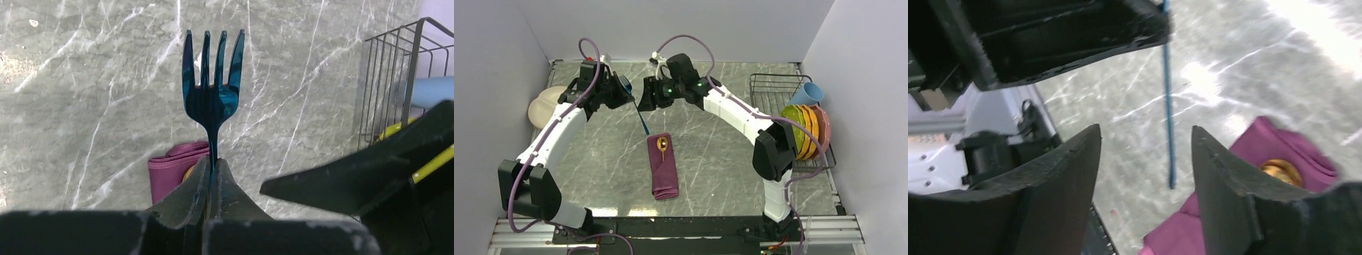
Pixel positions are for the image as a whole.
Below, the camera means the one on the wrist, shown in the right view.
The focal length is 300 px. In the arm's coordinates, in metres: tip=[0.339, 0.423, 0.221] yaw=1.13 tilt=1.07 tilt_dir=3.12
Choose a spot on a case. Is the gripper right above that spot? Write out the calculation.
Case: pixel (1270, 146)
Spot straight below the gripper: (1262, 123)
Gap right in the picture ≈ 0.009 m
Gap up in the picture ≈ -0.022 m
Picture right, in the arm's axes = (cos(yaw), sin(yaw)) = (cos(1.13), sin(1.13)) = (0.427, 0.904)
Picture up, in the arm's axes = (-sin(yaw), cos(yaw)) = (-0.904, 0.427)
Move = gap right × picture right + gap up × picture up = 0.009 × (0.427, 0.904) + (-0.022) × (-0.904, 0.427) = (0.024, -0.001) m
Goal = tip + move = (0.339, 0.423) + (0.024, -0.001) = (0.363, 0.422) m
Distance to move = √(0.024² + (-0.001)²) = 0.024 m
Lined up (within 0.02 m)? 0.024 ≥ 0.02, so no
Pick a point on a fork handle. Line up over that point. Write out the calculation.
Fork handle: pixel (1168, 90)
Spot straight below the gripper: (1262, 123)
Gap right in the picture ≈ -0.123 m
Gap up in the picture ≈ 0.039 m
Picture right, in the arm's axes = (cos(yaw), sin(yaw)) = (cos(1.13), sin(1.13)) = (0.427, 0.904)
Picture up, in the arm's axes = (-sin(yaw), cos(yaw)) = (-0.904, 0.427)
Move = gap right × picture right + gap up × picture up = -0.123 × (0.427, 0.904) + 0.039 × (-0.904, 0.427) = (-0.088, -0.095) m
Goal = tip + move = (0.339, 0.423) + (-0.088, -0.095) = (0.251, 0.328) m
Distance to move = √((-0.088)² + (-0.095)²) = 0.129 m
Lined up before moving (within 0.02 m)? 0.129 ≥ 0.02, so no
